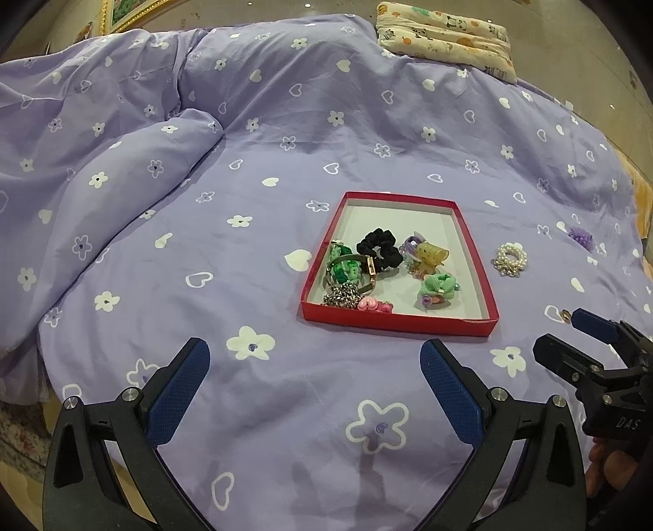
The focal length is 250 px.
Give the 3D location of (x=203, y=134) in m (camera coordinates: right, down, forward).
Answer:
(-0.309, -0.369, 0.574)

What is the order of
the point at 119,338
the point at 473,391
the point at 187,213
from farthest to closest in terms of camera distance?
1. the point at 187,213
2. the point at 119,338
3. the point at 473,391

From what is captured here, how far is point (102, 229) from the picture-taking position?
345 mm

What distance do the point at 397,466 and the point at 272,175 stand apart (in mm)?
565

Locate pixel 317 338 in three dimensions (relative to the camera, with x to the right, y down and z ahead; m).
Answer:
(0.002, 0.069, 0.241)

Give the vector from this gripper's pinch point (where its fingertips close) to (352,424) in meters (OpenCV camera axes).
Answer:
(0.026, 0.070, 0.015)

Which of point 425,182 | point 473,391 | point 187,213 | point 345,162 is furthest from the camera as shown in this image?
point 345,162

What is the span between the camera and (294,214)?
0.430 metres

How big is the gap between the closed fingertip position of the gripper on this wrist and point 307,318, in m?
0.135

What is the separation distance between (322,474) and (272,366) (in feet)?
0.333

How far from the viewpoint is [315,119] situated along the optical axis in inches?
21.98

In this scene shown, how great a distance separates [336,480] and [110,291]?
0.368 meters

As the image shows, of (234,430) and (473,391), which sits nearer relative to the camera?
(473,391)

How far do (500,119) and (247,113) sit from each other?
0.719 meters

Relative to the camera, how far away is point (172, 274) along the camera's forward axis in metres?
0.311

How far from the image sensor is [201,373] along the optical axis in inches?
3.69

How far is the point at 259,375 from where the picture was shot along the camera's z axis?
192 millimetres

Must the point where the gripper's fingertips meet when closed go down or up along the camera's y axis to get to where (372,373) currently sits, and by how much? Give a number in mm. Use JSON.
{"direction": "down", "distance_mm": 44}

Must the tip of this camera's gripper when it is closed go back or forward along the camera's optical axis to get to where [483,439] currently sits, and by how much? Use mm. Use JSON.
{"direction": "back", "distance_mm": 86}

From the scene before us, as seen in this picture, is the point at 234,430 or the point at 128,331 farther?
the point at 128,331

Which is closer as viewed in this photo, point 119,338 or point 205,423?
point 205,423

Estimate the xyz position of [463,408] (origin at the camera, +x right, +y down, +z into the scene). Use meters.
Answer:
(0.051, 0.048, 0.065)

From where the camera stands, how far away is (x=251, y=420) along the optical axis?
0.167 m

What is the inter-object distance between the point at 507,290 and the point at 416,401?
23.1 cm

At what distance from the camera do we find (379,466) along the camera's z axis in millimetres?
127

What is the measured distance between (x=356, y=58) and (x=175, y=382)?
2.342 ft

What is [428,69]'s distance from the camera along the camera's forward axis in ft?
1.556
